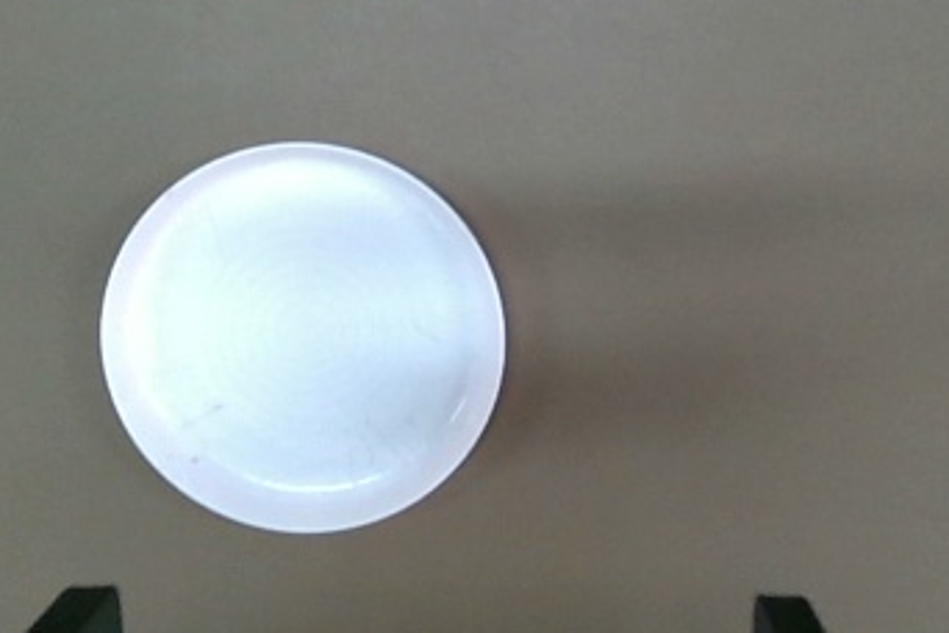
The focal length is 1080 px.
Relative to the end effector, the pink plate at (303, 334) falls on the left.
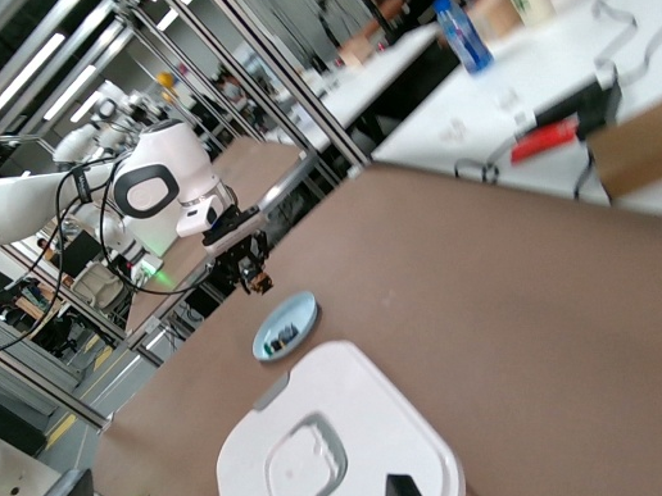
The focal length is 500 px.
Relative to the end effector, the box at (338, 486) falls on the right.
